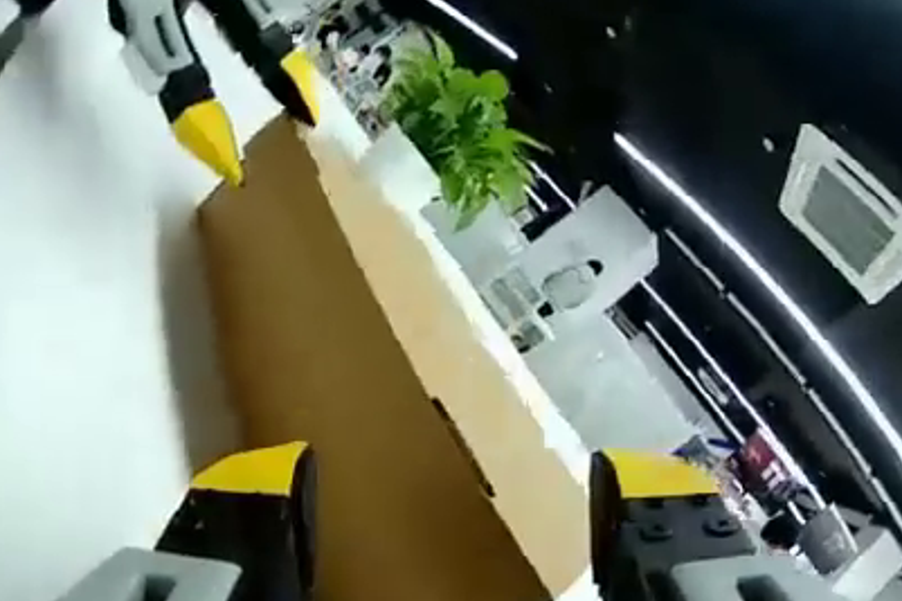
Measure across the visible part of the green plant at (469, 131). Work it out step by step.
True span ≈ 36.8 cm
Opposite edges: (416, 47), (515, 205)
Span in the image = √((515 − 416)² + (205 − 47)²) = 186 px
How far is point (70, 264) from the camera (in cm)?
15.9
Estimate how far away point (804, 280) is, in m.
2.77
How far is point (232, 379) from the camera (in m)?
0.21
